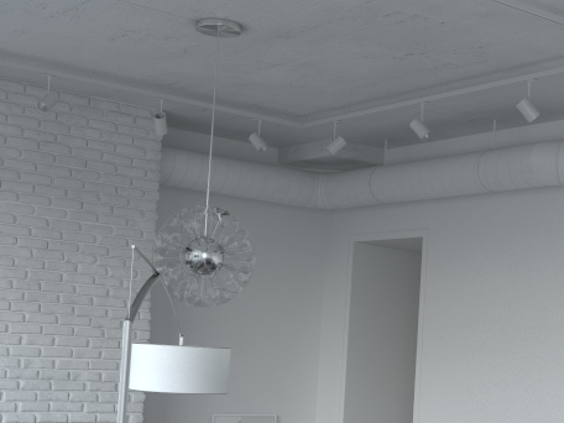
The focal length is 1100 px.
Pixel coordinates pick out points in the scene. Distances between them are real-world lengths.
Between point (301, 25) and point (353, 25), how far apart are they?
11.4 inches

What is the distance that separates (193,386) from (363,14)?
221 centimetres

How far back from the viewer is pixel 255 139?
8.17 m

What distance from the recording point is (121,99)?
8326 millimetres

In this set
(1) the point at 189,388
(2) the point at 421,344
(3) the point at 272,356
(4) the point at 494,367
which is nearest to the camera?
(1) the point at 189,388

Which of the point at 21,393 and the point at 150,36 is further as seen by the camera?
the point at 21,393

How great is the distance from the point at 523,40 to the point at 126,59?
257 centimetres

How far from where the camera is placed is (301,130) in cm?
894

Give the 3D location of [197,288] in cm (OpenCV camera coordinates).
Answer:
(-45, 41, 593)

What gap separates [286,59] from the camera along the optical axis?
681cm

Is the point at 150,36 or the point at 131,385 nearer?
the point at 131,385

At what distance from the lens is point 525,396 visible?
7.74m

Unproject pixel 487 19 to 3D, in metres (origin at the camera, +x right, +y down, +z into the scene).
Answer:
(1.06, -0.99, 5.65)

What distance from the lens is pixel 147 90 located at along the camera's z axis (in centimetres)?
772

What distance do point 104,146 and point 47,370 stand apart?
167 cm

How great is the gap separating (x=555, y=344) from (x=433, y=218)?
171 centimetres

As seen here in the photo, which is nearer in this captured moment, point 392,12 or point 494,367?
point 392,12

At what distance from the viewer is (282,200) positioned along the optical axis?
9.35 metres

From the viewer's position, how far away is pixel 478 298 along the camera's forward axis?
8285mm

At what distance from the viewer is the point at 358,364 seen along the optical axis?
9.66 m

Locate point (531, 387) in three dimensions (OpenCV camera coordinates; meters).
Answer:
(1.79, 1.27, 7.70)

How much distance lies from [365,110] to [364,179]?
1.27m

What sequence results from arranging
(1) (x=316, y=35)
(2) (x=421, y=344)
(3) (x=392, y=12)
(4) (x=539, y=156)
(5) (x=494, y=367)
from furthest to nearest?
(2) (x=421, y=344), (5) (x=494, y=367), (4) (x=539, y=156), (1) (x=316, y=35), (3) (x=392, y=12)
